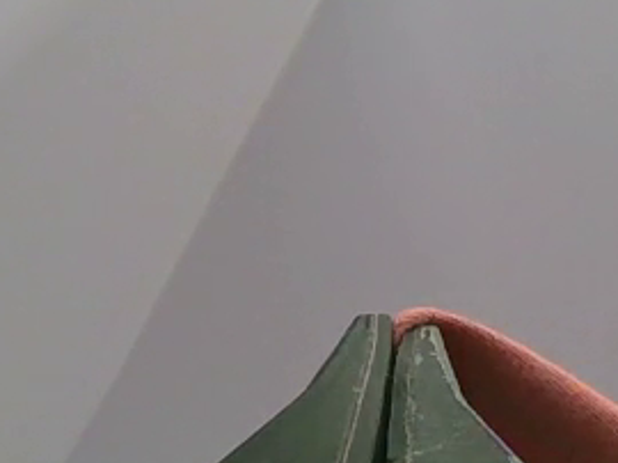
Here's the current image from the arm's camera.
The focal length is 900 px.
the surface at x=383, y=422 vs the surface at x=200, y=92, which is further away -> the surface at x=200, y=92
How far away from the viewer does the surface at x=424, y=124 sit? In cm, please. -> about 84.3 centimetres
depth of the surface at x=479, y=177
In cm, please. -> about 83.4 centimetres
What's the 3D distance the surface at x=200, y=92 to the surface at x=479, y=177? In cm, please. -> about 26.7 centimetres
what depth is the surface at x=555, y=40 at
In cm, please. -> about 81.2 centimetres
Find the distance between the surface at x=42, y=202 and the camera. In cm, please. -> about 66.7 centimetres
